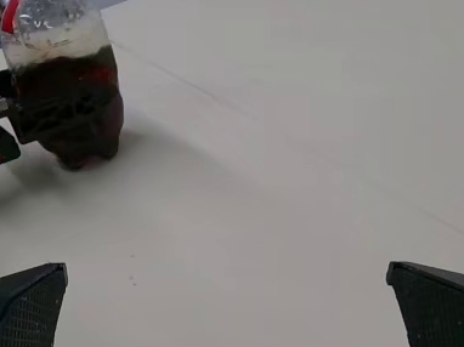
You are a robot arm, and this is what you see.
Considering only width, is the dark brown drink narrow enough to pass between fingers opened to 30 mm? no
If someone slid the bottle over to the dark brown drink, would it travel up or down in the frame? down
Determine whether the dark brown drink must move left or right to become horizontally centred in the image. right
